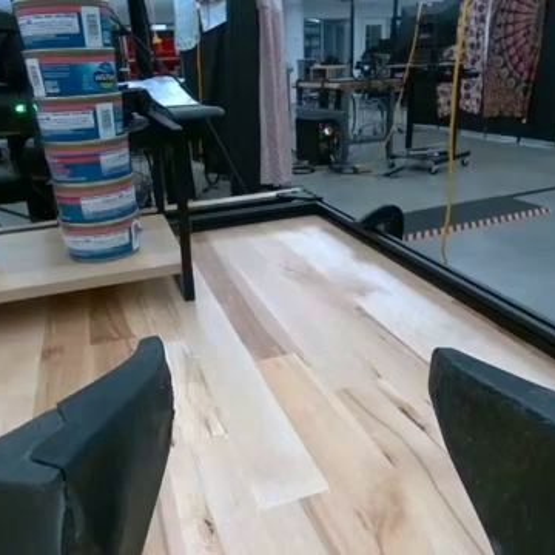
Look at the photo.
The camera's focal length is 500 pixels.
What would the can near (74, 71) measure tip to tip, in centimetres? 7.8
